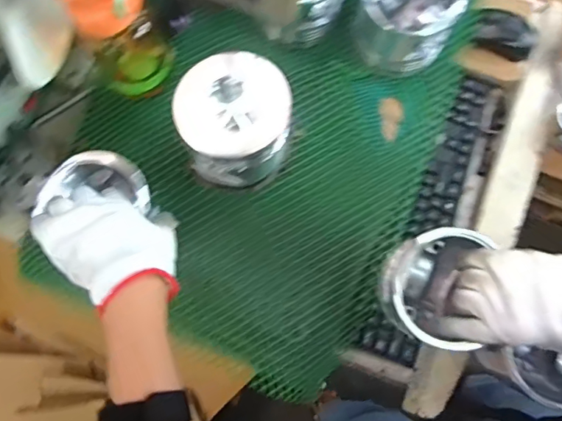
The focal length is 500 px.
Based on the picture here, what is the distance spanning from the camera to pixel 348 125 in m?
0.643

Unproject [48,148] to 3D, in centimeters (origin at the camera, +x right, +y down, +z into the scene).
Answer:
(-29.4, -7.8, 62.1)

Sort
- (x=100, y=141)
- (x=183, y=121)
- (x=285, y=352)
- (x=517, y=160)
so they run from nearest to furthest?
(x=183, y=121) → (x=285, y=352) → (x=100, y=141) → (x=517, y=160)

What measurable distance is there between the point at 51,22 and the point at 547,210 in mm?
1274

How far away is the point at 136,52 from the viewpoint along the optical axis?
63.3 centimetres

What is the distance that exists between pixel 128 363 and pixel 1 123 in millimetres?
380

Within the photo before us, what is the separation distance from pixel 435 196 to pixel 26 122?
0.554m

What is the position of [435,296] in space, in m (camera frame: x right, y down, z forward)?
(0.161, 0.091, 0.532)

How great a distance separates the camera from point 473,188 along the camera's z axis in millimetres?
739

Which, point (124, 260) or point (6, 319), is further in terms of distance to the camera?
point (6, 319)

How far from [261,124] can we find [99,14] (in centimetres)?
20.1

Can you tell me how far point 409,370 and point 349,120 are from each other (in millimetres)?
342

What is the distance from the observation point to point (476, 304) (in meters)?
0.457

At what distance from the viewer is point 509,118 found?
74.4cm

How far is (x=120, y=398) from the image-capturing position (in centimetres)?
33.9

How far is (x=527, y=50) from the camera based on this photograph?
2.469ft

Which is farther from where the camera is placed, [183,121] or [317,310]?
[317,310]

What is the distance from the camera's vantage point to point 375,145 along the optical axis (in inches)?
25.44

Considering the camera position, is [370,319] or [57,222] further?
[370,319]

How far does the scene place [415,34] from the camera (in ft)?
1.962

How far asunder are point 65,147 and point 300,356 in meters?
0.392

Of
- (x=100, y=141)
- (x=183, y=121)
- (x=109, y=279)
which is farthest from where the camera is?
(x=100, y=141)

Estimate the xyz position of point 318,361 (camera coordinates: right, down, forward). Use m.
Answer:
(0.044, 0.182, 0.601)
